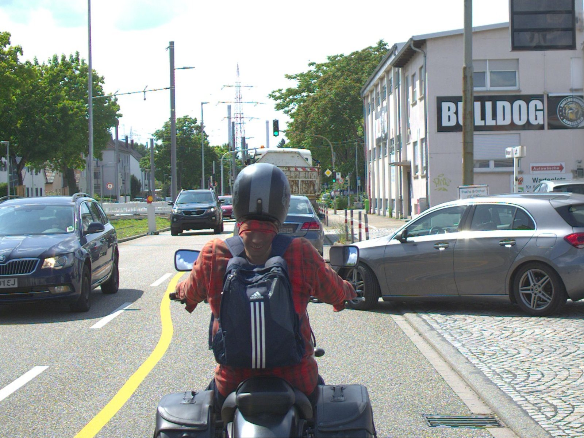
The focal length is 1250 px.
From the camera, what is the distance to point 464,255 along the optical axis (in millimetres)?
15041

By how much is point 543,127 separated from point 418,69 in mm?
10163

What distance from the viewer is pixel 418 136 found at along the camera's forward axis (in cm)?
5924

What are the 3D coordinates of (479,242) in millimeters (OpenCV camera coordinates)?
(2233, 284, 14857)

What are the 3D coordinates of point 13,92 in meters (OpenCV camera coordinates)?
(-13.33, -6.02, 59.96)

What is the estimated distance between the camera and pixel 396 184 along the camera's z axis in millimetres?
72291

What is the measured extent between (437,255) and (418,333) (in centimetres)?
171

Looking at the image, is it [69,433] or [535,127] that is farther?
[535,127]

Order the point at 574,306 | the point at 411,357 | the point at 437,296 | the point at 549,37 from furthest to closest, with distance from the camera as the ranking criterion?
the point at 549,37 → the point at 437,296 → the point at 574,306 → the point at 411,357

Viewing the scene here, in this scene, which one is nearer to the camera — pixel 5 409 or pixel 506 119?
pixel 5 409

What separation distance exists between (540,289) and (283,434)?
10.3 meters

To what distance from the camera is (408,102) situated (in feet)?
209

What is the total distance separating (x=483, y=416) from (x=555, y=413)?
0.52 m

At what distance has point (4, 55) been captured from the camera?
58968 millimetres

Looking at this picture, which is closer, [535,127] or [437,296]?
[437,296]

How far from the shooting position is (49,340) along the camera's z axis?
13135 mm

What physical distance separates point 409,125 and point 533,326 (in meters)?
50.3

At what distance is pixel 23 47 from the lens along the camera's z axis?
59425 millimetres

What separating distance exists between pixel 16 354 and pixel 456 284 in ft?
18.4

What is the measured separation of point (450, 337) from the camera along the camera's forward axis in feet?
42.2

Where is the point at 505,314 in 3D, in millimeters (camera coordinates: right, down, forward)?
(2575, 1141, 15040)

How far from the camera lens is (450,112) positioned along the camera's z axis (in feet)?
162

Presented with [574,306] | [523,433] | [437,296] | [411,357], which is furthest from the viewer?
[437,296]
